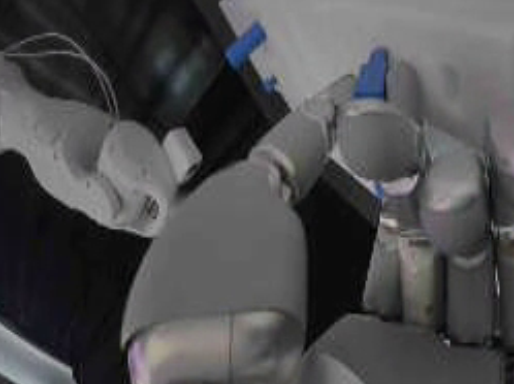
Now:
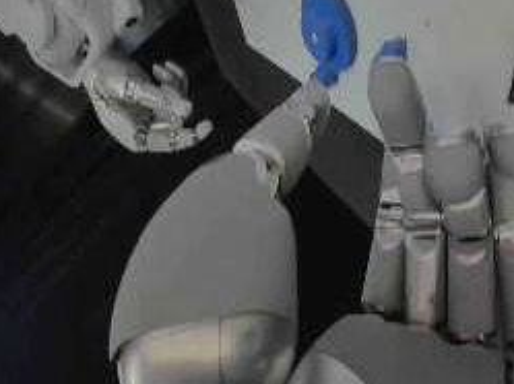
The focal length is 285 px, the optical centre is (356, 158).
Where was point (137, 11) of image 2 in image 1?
[196, 158]
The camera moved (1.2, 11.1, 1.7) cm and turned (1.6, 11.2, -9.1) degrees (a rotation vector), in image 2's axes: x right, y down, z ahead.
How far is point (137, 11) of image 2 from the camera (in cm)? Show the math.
Match in image 1: (196, 158)
Lens distortion: too large to triangulate
Depth by eye ≈ 25.7 cm
